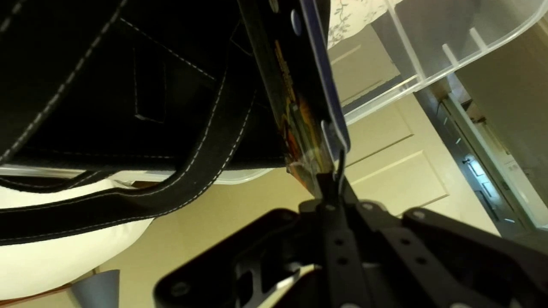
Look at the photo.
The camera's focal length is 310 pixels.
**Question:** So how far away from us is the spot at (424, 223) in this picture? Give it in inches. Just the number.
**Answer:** 4.5

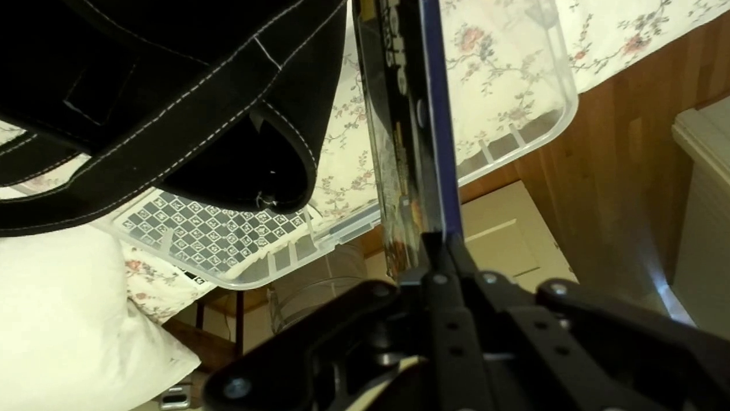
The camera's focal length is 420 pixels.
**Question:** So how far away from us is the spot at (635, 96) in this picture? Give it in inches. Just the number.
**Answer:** 73.0

